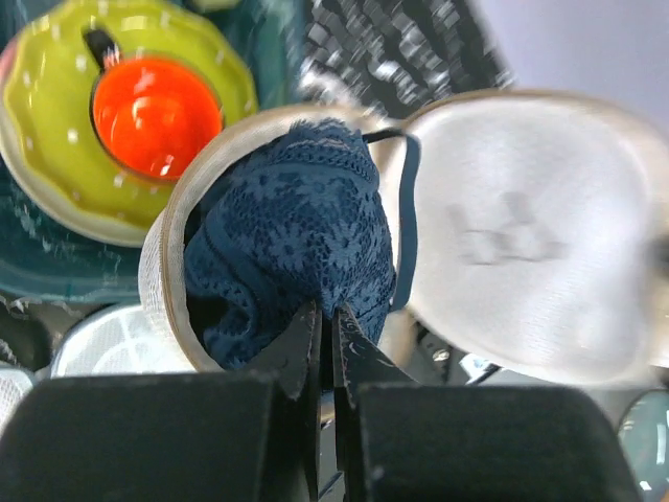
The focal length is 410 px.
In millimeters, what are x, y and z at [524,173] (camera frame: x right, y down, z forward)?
(78, -34, 167)

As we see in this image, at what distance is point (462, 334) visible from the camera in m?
0.222

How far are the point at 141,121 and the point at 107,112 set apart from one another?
0.84 inches

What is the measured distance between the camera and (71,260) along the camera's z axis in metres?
0.352

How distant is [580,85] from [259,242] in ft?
2.018

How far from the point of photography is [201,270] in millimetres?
145

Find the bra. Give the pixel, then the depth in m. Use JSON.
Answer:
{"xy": [294, 235], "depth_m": 0.129}

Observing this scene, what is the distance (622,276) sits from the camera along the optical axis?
16.5 cm

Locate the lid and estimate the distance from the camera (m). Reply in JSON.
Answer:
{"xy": [523, 231], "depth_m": 0.183}

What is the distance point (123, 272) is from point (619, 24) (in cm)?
62.5

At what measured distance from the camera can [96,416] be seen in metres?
0.032

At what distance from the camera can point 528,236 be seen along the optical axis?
0.183 metres

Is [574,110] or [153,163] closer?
[574,110]

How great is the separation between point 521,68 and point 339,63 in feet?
0.962

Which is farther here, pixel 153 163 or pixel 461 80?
pixel 461 80

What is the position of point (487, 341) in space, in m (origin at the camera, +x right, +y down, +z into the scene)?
(0.080, 0.046, 0.215)

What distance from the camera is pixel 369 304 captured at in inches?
5.77

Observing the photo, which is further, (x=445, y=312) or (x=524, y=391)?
(x=445, y=312)

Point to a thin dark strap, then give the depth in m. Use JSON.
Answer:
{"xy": [410, 224], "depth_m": 0.198}

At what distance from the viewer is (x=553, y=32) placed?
1.790ft
